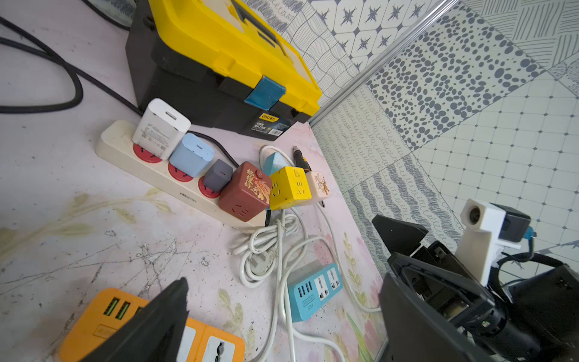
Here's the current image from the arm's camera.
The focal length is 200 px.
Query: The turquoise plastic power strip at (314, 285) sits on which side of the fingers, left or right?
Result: Right, that's it.
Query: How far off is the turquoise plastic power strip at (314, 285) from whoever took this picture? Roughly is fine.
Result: 36 centimeters from the camera.
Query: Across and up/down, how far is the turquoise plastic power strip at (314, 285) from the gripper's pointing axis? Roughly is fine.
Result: The gripper should go 5 centimeters right and 24 centimeters down.
